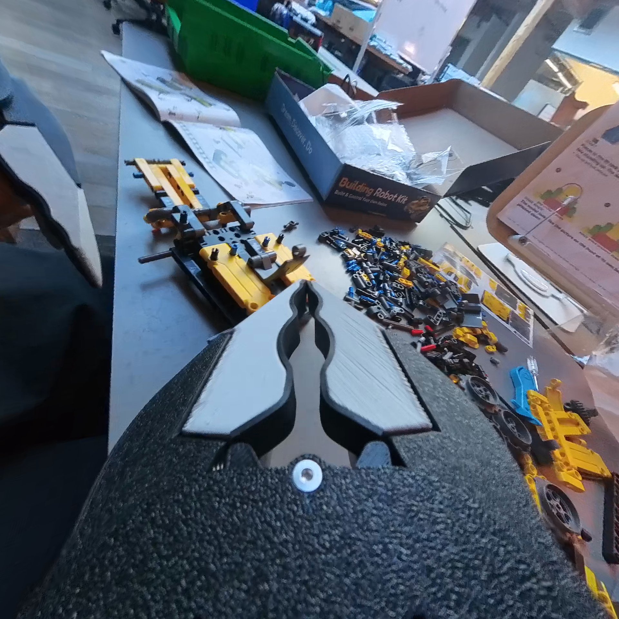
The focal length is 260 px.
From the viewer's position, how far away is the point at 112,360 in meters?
0.154

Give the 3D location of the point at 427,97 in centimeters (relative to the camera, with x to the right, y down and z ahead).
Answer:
(27.5, -49.5, 60.8)

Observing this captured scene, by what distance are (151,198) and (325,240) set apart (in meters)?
0.190

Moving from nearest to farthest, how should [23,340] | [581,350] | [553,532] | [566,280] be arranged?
1. [553,532]
2. [23,340]
3. [566,280]
4. [581,350]

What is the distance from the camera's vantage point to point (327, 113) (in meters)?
0.464

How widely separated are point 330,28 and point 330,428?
423.5 cm

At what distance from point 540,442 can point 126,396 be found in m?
0.332

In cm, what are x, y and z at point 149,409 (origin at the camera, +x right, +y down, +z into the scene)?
(-4.2, 2.6, 6.8)

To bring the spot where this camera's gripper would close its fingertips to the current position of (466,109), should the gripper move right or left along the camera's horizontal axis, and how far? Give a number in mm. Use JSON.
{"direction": "right", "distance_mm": 367}

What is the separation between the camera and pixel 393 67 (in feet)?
9.438

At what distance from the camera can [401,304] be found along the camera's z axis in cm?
30.0

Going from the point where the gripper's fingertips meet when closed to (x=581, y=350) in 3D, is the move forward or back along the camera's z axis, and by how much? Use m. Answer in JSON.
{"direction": "forward", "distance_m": 0.287}

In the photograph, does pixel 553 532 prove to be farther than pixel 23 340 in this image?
No

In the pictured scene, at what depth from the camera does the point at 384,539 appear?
4.3cm

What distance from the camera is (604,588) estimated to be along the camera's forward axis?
0.586 feet

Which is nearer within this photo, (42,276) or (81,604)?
(81,604)

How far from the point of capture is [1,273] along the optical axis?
0.779 ft

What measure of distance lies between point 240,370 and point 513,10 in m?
7.428

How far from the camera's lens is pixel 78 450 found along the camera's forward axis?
0.704ft

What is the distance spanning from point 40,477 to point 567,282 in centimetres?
65.3

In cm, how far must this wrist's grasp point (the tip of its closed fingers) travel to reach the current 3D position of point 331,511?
11.8

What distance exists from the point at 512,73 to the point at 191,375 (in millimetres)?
7568

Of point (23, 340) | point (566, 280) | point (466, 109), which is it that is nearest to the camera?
point (23, 340)

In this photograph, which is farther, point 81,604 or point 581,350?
point 581,350

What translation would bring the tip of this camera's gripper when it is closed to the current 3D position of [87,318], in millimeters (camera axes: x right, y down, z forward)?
(-234, 23, 122)

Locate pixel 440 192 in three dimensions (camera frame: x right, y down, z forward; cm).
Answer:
(23.4, -20.8, 46.3)

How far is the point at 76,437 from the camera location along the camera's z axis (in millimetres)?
269
